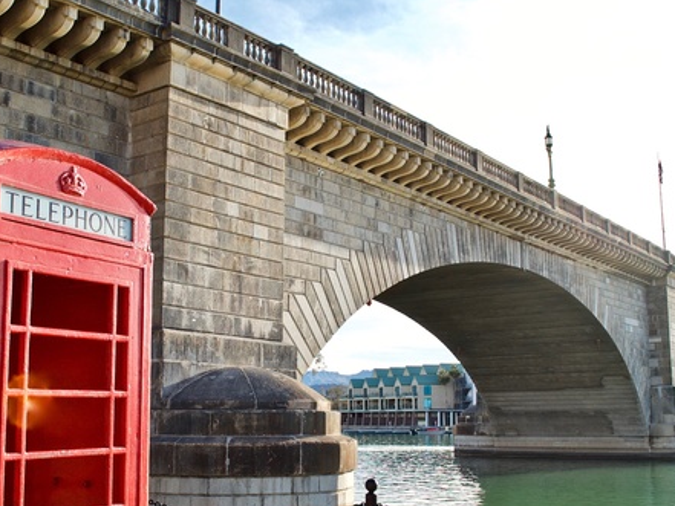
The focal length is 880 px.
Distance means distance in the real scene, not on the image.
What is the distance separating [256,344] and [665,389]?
2638 centimetres

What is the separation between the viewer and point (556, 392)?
37.7 meters

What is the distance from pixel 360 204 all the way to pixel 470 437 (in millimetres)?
23673

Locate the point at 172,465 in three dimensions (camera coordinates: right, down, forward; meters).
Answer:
(-2.26, 2.91, 11.94)

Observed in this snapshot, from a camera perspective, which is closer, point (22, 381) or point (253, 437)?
point (22, 381)

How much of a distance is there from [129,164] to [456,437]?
30.4 metres

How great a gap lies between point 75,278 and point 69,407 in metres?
0.63

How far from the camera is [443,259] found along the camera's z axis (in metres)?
22.6

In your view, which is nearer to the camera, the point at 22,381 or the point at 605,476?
the point at 22,381

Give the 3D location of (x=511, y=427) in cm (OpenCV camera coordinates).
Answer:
(775, 776, 3923)

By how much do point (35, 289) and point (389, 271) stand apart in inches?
646

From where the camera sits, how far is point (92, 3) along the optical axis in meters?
12.6

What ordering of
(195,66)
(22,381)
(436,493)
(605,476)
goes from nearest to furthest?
(22,381) < (195,66) < (436,493) < (605,476)

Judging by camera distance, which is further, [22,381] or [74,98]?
[74,98]

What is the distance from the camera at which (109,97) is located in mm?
13937

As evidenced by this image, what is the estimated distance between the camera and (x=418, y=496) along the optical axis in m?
22.1

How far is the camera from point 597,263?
106 feet

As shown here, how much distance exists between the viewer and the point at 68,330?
3.61 metres

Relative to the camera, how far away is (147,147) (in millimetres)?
13793

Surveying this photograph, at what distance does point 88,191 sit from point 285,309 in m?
12.6

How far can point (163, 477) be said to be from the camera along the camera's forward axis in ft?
39.4

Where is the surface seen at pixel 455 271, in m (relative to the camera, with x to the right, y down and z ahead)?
(3.67, 0.58, 27.66)

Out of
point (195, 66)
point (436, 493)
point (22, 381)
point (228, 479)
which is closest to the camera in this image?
point (22, 381)
